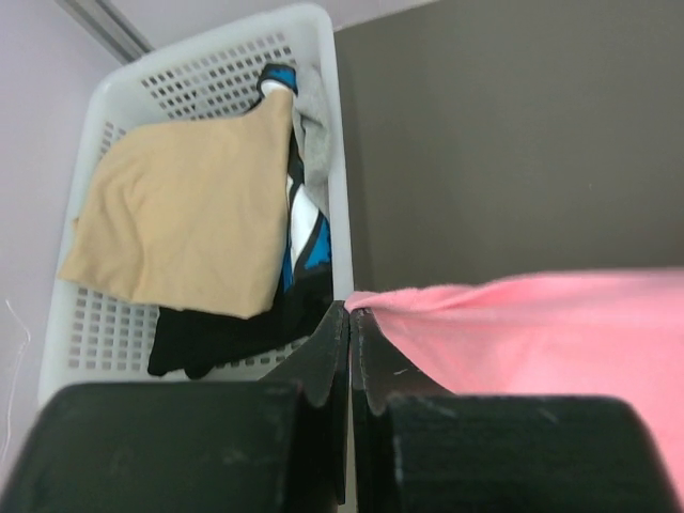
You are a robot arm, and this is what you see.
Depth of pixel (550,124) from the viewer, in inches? 14.8
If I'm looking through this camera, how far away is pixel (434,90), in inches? 16.7
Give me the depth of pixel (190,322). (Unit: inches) 14.7
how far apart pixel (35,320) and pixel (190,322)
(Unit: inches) 4.7
